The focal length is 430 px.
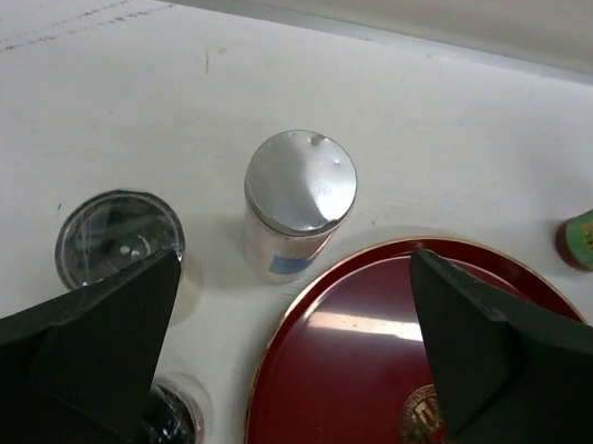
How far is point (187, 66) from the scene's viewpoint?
1.333ft

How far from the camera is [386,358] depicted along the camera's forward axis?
345 mm

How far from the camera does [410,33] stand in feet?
1.50

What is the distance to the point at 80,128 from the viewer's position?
1.229 ft

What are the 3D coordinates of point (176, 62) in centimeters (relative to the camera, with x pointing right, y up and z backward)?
(-11.3, 15.1, -40.6)

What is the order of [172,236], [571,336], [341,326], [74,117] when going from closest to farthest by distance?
[571,336]
[172,236]
[341,326]
[74,117]

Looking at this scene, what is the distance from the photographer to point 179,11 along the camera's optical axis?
1.393 ft

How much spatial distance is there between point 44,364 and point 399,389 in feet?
1.01

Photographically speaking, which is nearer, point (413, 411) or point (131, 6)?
point (413, 411)

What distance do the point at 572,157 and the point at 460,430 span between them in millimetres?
424

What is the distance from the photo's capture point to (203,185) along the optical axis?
0.37m

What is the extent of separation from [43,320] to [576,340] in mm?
98

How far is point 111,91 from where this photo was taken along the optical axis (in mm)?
389

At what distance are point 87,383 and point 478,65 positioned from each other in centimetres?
47.6

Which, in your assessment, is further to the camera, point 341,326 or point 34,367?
point 341,326

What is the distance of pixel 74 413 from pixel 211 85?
0.36 metres

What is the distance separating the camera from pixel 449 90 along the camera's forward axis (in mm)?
437

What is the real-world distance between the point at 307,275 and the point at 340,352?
0.219 ft

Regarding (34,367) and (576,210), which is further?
(576,210)

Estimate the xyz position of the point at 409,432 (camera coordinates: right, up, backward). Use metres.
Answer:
(0.086, -0.161, -0.330)

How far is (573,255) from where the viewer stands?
379 millimetres

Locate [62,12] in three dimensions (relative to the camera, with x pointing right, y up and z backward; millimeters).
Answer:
(-223, 200, -408)

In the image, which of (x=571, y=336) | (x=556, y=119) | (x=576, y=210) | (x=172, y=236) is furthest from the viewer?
(x=556, y=119)
